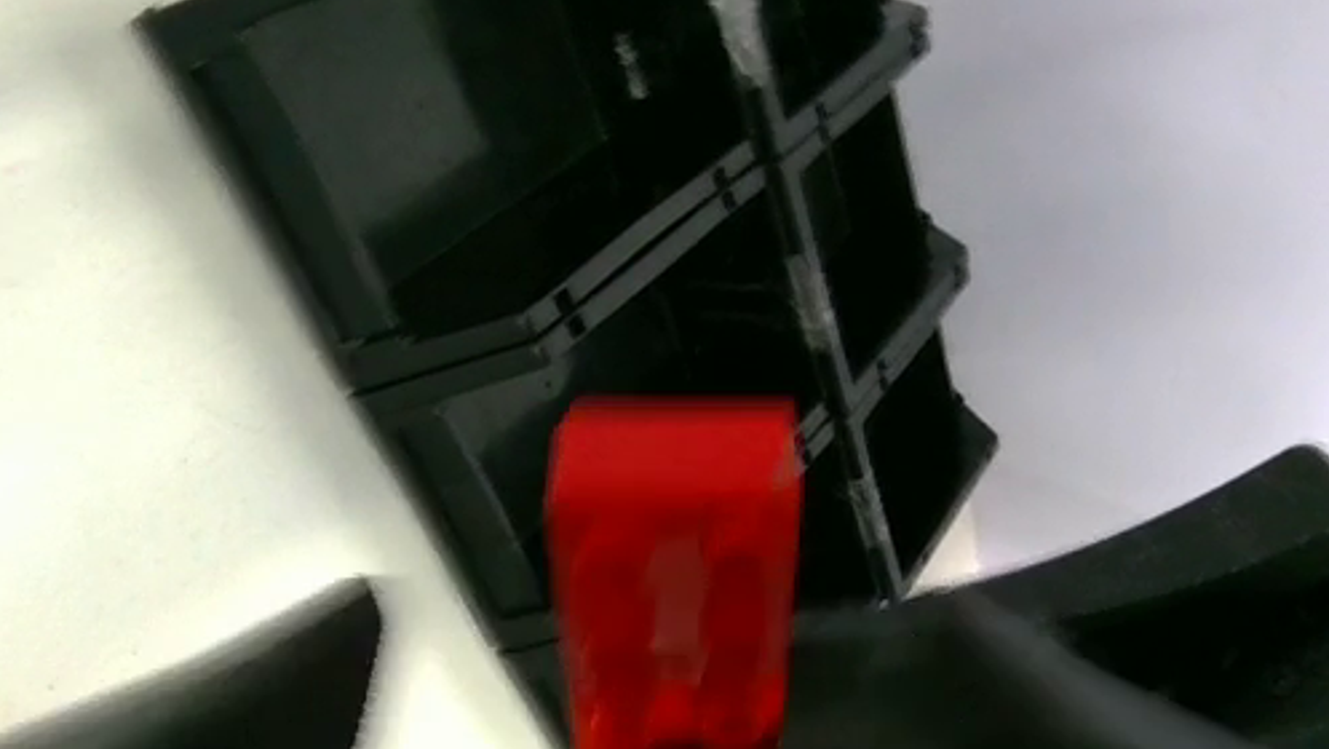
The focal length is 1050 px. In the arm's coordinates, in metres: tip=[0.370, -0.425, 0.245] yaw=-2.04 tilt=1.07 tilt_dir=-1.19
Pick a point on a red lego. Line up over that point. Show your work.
Red lego: pixel (672, 498)
Where the gripper would land: (653, 596)
Offset right in the image ≈ -0.009 m
Offset up in the image ≈ 0.017 m
Image right, in the arm's axes = (cos(yaw), sin(yaw)) = (cos(-2.04), sin(-2.04)) = (-0.452, -0.892)
Image up, in the arm's axes = (-sin(yaw), cos(yaw)) = (0.892, -0.452)
Move = offset right × image right + offset up × image up = -0.009 × (-0.452, -0.892) + 0.017 × (0.892, -0.452) = (0.019, 0.000) m
New position = tip + move = (0.370, -0.425) + (0.019, 0.000) = (0.389, -0.425) m
Distance to move = √(0.019² + 0.000²) = 0.019 m
Lined up before moving (within 0.02 m)? 0.019 < 0.02, so yes
